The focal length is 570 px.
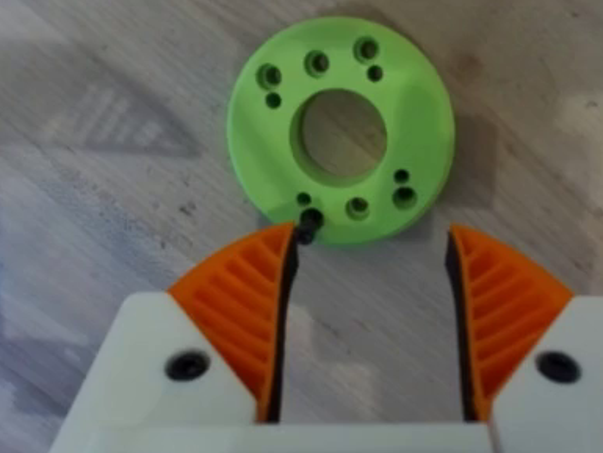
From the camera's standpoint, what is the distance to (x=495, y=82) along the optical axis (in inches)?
8.71

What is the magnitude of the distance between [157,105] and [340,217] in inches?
3.65

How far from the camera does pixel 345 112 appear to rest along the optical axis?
9.19 inches

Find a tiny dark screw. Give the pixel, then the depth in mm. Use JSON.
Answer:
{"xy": [310, 221], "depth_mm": 235}

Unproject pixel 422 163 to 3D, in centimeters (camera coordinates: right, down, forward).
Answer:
(4.7, -2.4, 21.8)

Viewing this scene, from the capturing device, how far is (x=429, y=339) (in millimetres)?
262

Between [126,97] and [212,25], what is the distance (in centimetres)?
5.0

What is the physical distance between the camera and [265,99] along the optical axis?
0.221m

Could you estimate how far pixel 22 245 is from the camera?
284mm

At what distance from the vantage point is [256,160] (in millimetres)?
230

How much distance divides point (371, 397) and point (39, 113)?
0.199 metres

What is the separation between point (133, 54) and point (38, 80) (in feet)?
0.150

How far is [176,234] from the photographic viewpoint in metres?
0.268

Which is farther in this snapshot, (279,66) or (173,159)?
(173,159)

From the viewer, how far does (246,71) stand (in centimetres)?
21.8

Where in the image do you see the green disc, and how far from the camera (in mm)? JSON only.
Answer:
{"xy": [342, 130], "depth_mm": 236}

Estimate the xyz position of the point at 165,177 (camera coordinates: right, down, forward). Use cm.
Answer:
(-6.0, -2.2, 26.0)

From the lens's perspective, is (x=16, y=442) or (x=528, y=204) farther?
(x=16, y=442)

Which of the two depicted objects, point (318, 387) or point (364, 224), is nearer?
point (364, 224)
